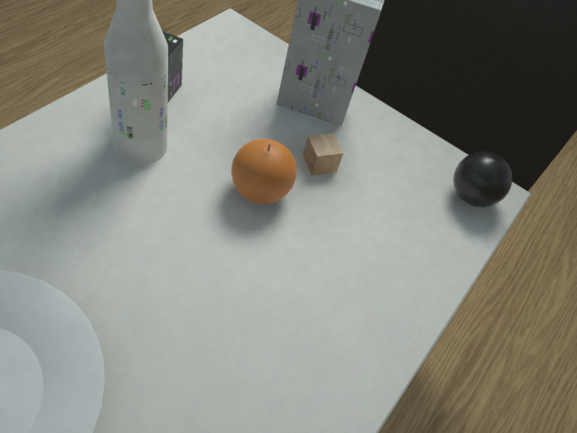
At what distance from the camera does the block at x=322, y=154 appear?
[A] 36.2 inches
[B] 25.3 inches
B
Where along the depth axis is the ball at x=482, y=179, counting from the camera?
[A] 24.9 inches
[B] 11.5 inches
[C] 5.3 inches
A
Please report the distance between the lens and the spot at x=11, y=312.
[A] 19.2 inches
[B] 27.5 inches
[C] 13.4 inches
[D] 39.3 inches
A
